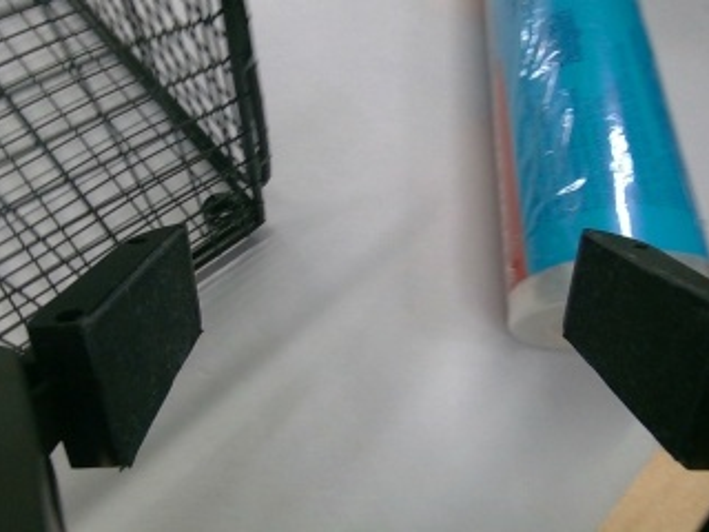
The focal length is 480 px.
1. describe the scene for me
A black wire mesh basket or tray sits at the upper left and a glossy blue cylinder with a pale end lies at the right, both on a light grey-white surface. Two dark gripper jaws reach in from the left and right edges with open space between them. A bit of something tan shows in the lower right corner.
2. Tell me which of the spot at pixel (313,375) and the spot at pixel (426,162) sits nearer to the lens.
The spot at pixel (313,375)
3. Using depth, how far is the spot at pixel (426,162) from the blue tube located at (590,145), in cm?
7.1 cm
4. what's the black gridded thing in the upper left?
It's a black wire mesh basket or tray, only partly in view.
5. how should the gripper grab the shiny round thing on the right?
Close the jaws across its rounded sides with gentle, even pressure, since the glossy surface could slip and it could roll.
